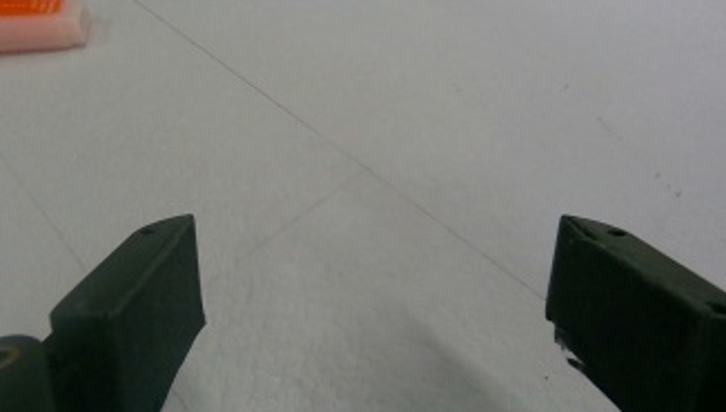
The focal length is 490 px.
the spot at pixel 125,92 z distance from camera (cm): 19.4
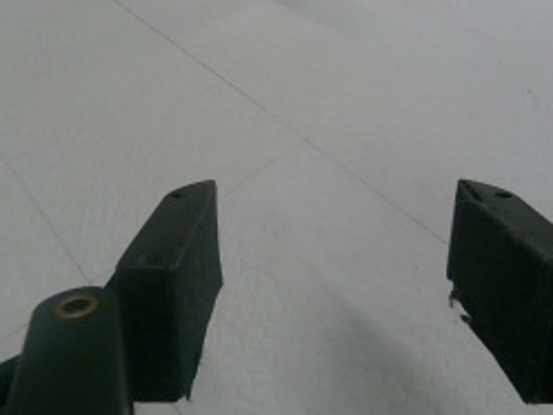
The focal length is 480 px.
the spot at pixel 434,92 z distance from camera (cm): 20.4
